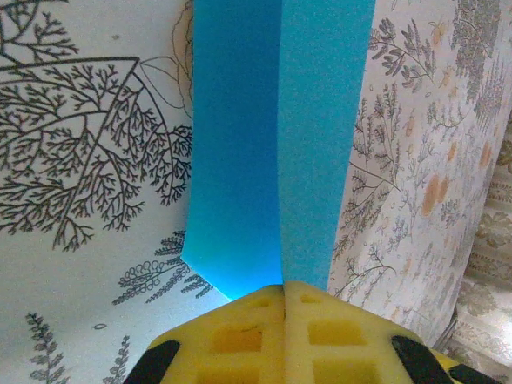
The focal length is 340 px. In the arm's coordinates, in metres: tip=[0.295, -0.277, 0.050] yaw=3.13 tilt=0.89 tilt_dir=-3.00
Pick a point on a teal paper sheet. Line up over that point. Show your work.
Teal paper sheet: pixel (282, 31)
Where the gripper would land: (250, 280)
Gap right in the image: about 0.011 m
Gap up in the image: about 0.070 m
Image right, in the arm's axes = (cos(yaw), sin(yaw)) = (cos(3.13), sin(3.13)) = (-1.000, 0.012)
Image up, in the arm's axes = (-sin(yaw), cos(yaw)) = (-0.012, -1.000)
Move = gap right * image right + gap up * image up = 0.011 * (-1.000, 0.012) + 0.070 * (-0.012, -1.000) = (-0.012, -0.070) m
New position = tip + move = (0.295, -0.277) + (-0.012, -0.070) = (0.283, -0.347) m
Distance to move = sqrt((-0.012)^2 + (-0.070)^2) = 0.071 m
Lined up before the move (within 0.02 m)? 0.071 >= 0.02, so no
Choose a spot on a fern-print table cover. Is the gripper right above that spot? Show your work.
Fern-print table cover: pixel (95, 43)
Where the gripper would land: (250, 280)
Gap right in the image: about -0.025 m
Gap up in the image: about 0.068 m
Image right, in the arm's axes = (cos(yaw), sin(yaw)) = (cos(3.13), sin(3.13)) = (-1.000, 0.012)
Image up, in the arm's axes = (-sin(yaw), cos(yaw)) = (-0.012, -1.000)
Move = gap right * image right + gap up * image up = -0.025 * (-1.000, 0.012) + 0.068 * (-0.012, -1.000) = (0.024, -0.068) m
New position = tip + move = (0.295, -0.277) + (0.024, -0.068) = (0.319, -0.345) m
Distance to move = sqrt(0.024^2 + (-0.068)^2) = 0.072 m
Lined up (within 0.02 m)? 0.072 >= 0.02, so no
